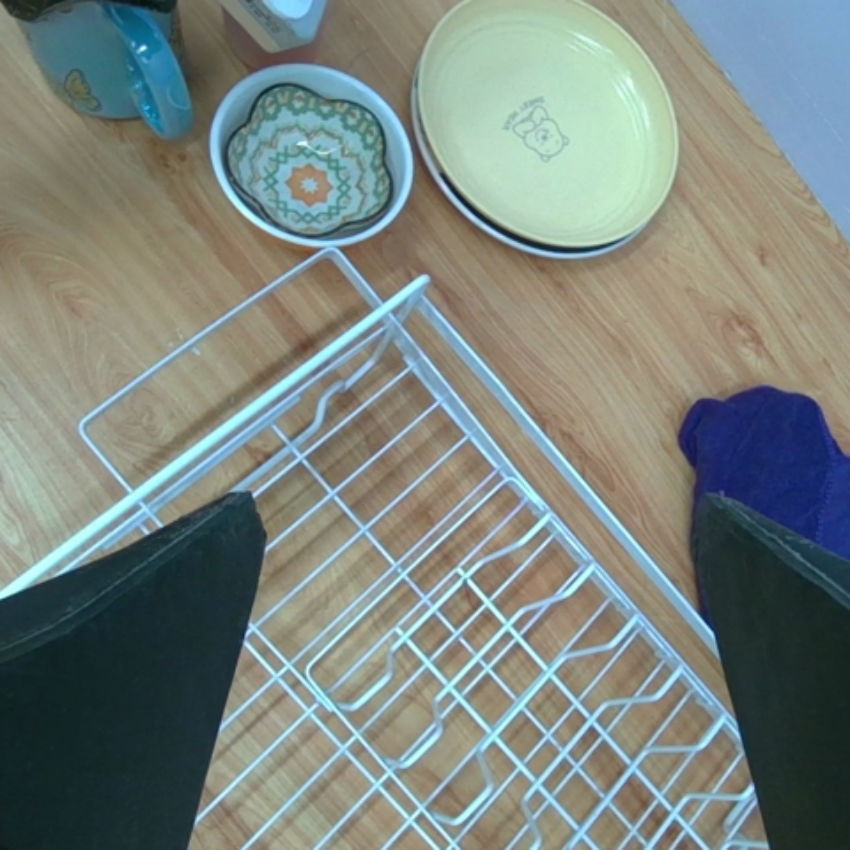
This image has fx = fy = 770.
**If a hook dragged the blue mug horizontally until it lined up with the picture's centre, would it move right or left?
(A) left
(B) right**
B

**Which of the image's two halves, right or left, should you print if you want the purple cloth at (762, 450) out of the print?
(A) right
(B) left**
B

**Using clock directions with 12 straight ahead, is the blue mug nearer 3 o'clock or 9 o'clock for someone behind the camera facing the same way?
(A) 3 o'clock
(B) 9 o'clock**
B

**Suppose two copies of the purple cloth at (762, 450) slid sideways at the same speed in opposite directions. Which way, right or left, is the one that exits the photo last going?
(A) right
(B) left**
B

